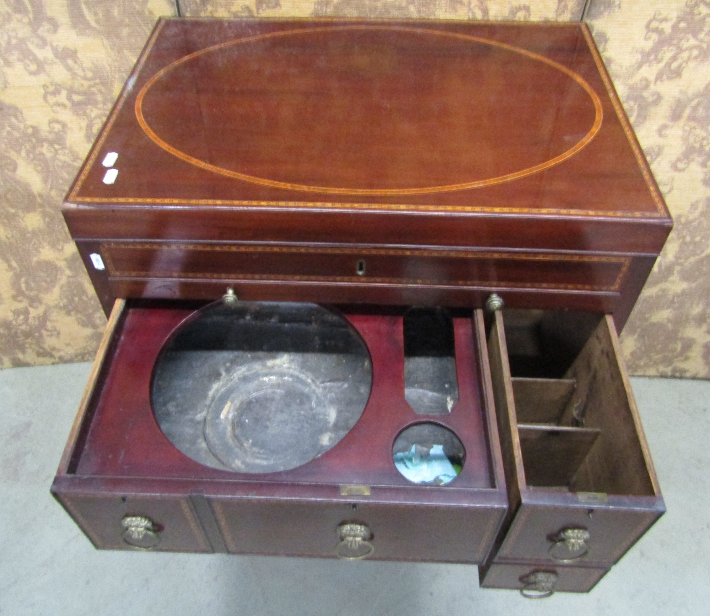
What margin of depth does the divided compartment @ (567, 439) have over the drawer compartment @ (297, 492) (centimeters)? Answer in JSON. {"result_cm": 20.5}
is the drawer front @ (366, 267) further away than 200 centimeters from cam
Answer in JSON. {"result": false}
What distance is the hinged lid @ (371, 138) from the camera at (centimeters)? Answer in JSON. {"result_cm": 116.3}
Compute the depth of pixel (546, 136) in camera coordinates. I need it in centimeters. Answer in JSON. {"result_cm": 116.4}
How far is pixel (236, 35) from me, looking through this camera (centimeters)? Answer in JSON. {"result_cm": 130.9}
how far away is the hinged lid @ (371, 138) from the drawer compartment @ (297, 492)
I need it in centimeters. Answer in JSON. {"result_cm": 42.2}
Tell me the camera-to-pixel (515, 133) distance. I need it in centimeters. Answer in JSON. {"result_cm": 116.9}
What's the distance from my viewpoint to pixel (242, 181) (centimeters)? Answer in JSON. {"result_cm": 111.2}
